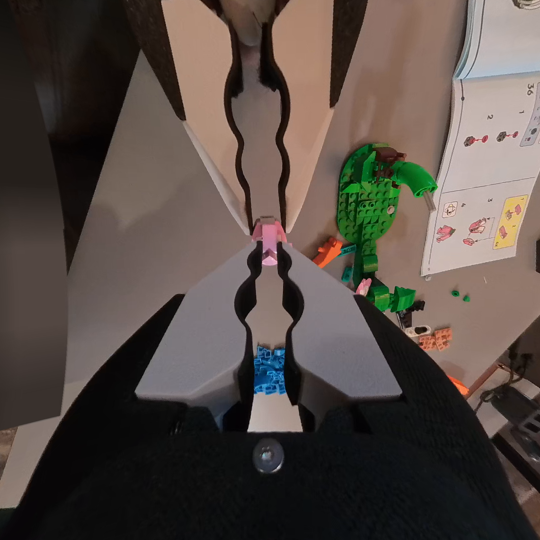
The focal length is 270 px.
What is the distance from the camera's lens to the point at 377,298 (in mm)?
261

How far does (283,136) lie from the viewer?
0.407 feet

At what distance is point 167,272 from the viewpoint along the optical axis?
0.25 metres

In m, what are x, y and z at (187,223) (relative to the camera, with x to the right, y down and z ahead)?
(-0.073, -0.041, 0.237)

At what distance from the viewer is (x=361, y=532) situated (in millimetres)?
42

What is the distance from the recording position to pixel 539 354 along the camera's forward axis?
0.46 m

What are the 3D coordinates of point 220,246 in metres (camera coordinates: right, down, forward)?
(-0.047, -0.022, 0.253)

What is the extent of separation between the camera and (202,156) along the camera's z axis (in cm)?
13.2

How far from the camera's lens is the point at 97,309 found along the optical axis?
254 mm

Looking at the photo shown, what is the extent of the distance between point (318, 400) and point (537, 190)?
0.39m

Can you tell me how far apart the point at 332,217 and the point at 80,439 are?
0.25 metres

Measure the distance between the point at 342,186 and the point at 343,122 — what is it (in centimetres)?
5.2

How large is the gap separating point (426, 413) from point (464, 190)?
299 mm

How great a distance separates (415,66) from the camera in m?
0.22

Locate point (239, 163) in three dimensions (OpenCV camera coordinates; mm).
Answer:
(-16, -53, 134)

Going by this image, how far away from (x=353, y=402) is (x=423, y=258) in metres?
0.29

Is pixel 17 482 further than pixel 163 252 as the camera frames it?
Yes

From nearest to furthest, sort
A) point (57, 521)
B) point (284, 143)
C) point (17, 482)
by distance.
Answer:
point (57, 521), point (284, 143), point (17, 482)

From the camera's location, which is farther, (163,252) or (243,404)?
(243,404)

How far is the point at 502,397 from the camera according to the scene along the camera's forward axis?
1.503 ft

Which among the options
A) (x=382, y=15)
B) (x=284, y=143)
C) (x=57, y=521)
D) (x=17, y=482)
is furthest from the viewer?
(x=17, y=482)

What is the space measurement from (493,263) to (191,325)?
394mm
